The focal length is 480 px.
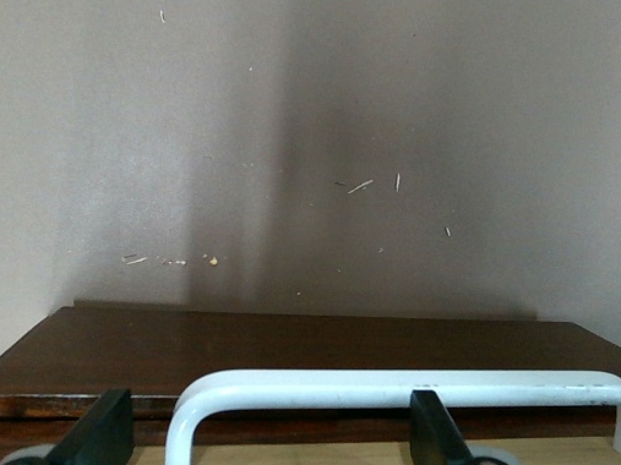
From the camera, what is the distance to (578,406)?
20.0 centimetres

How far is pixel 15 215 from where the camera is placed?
26.4 cm

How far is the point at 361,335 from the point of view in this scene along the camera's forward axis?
265mm

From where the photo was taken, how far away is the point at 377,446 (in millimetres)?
164

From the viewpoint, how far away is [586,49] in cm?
30.2

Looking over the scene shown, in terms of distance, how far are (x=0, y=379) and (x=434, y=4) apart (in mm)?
293

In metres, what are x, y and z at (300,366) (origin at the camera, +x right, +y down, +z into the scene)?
(-0.005, 0.061, 0.218)

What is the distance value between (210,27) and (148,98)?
5.3 cm

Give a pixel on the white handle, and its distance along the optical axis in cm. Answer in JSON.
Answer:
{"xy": [383, 388], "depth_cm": 14.7}

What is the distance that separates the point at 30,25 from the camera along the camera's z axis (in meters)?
0.250

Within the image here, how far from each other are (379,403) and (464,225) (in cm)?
18.8

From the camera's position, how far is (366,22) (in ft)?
0.913

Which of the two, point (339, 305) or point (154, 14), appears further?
point (339, 305)

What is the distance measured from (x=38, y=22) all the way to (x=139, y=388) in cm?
20.4

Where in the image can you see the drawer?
(272,361)

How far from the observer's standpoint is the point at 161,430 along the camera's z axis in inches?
6.79

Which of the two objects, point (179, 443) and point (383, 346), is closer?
point (179, 443)

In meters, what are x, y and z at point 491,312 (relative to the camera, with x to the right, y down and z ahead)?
(0.121, 0.054, 0.320)

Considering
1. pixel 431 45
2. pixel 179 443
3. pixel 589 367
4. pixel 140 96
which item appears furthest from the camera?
pixel 431 45
